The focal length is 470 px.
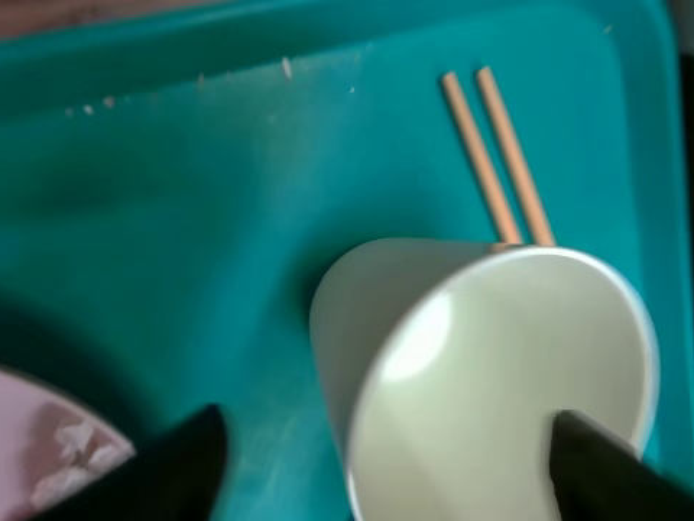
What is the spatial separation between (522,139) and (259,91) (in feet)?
0.328

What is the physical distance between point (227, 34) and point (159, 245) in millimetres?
66

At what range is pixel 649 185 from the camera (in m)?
0.194

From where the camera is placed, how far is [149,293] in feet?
0.504

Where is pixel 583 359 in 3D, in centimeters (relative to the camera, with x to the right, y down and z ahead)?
(6.2, 2.6, 11.7)

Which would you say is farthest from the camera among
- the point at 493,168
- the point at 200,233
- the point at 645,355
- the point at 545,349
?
the point at 493,168

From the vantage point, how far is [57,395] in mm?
135

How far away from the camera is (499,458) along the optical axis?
0.441ft

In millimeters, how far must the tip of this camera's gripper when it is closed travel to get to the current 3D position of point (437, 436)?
65

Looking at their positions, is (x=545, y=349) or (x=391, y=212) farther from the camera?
(x=391, y=212)

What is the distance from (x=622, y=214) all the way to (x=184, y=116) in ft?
0.592

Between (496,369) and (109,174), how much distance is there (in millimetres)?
134

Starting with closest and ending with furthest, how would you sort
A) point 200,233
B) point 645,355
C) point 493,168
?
1. point 645,355
2. point 200,233
3. point 493,168

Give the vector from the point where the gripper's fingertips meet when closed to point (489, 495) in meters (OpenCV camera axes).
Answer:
(0.031, 0.030, 0.030)

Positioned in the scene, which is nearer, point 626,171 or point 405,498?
point 405,498

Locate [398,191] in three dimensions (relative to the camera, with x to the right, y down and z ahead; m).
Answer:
(0.019, -0.025, 0.169)

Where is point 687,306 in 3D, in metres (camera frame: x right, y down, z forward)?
(0.159, 0.021, 0.205)

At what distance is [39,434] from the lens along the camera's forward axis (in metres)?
0.139

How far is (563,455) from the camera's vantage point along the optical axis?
81 mm

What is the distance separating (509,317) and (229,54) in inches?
4.62

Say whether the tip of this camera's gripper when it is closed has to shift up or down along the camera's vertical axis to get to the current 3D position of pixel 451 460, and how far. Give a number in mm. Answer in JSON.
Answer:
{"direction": "down", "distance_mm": 27}

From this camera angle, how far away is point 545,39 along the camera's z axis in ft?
0.566

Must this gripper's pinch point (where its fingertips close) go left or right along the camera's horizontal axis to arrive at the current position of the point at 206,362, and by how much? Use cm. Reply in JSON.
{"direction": "left", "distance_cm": 5.5}

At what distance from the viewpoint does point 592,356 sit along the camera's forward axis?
0.114 meters

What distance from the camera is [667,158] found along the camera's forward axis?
7.32 inches
